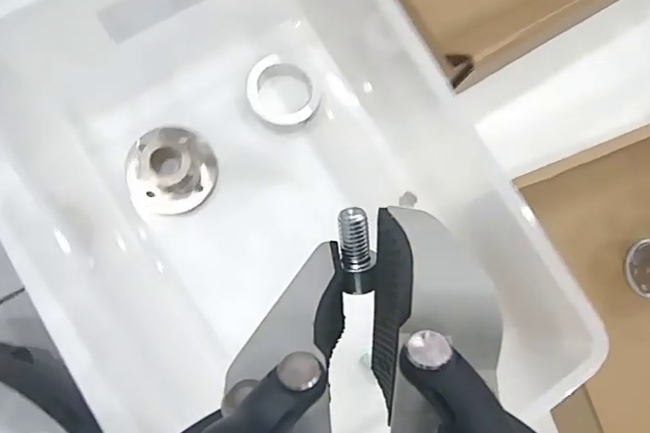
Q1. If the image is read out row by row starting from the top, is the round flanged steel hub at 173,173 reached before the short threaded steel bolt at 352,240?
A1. yes

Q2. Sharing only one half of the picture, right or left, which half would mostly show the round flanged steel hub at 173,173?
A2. left

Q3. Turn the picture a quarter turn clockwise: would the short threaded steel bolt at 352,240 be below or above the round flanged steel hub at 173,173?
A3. below

